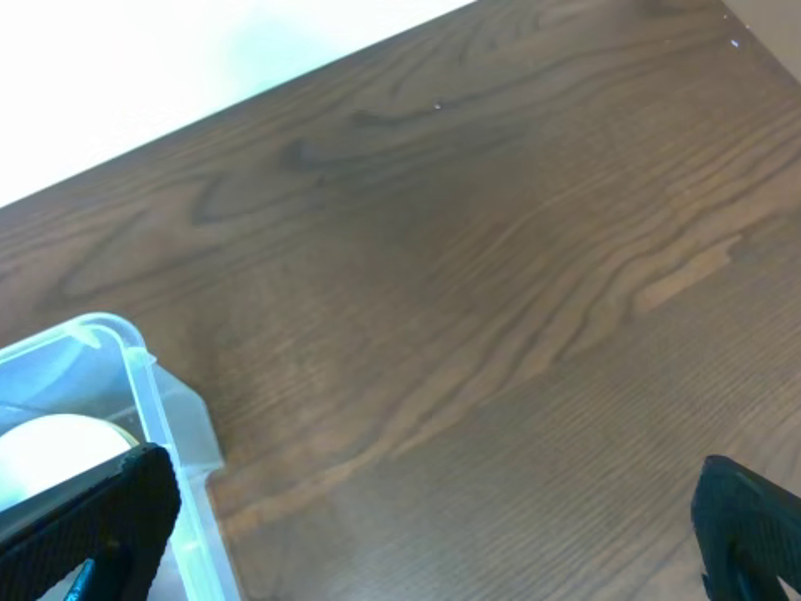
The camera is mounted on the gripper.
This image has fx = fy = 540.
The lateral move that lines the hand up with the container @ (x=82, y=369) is 0.210 meters left.
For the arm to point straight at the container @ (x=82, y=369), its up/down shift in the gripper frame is 0.103 meters down.
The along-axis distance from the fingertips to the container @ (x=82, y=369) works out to 0.205 meters.
